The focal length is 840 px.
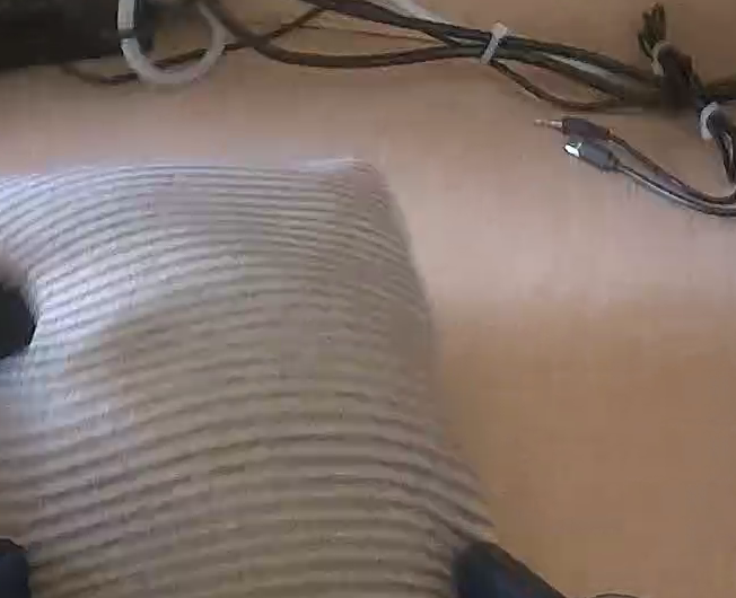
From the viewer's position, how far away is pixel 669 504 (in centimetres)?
21.9

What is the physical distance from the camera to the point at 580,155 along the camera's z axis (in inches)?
14.27

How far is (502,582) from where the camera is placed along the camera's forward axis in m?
0.110

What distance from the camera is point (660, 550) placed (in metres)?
0.208

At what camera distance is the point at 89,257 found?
0.159 meters

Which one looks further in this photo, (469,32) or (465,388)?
(469,32)

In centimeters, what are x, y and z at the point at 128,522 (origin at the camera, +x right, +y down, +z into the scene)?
(-3.7, 3.5, 12.4)

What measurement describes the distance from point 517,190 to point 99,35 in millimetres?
239

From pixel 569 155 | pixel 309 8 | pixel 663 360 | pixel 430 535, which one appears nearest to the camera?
pixel 430 535

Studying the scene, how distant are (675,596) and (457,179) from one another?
19.8cm

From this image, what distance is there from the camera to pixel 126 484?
0.127 metres

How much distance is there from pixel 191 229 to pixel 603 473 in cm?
13.6

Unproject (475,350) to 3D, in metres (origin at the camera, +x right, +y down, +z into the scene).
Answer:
(0.035, 0.016, 0.267)

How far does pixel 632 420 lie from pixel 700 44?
253 millimetres

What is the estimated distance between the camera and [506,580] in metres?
0.110

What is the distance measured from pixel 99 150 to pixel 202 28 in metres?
0.107

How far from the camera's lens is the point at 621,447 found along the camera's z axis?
9.31 inches

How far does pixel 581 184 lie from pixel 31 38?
0.301 meters

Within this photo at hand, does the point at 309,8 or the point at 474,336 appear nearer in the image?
the point at 474,336

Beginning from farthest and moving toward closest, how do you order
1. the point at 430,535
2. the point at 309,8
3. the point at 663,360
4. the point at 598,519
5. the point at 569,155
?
the point at 309,8, the point at 569,155, the point at 663,360, the point at 598,519, the point at 430,535

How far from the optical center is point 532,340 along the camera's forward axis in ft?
0.890

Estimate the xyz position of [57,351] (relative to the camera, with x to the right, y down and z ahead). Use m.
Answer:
(-0.055, 0.009, 0.142)

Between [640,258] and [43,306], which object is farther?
[640,258]
